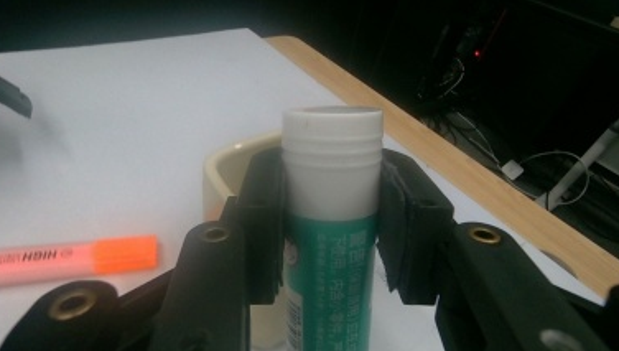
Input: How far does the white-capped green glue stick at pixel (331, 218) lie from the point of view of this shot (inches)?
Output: Around 3.6 inches
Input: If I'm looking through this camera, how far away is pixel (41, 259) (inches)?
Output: Around 9.0 inches
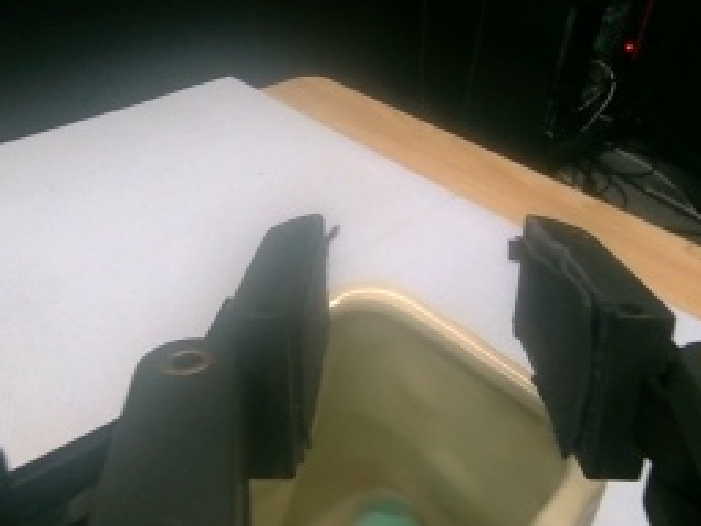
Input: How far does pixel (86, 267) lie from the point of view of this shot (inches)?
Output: Around 13.3 inches
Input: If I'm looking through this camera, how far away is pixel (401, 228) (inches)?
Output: Around 14.5 inches
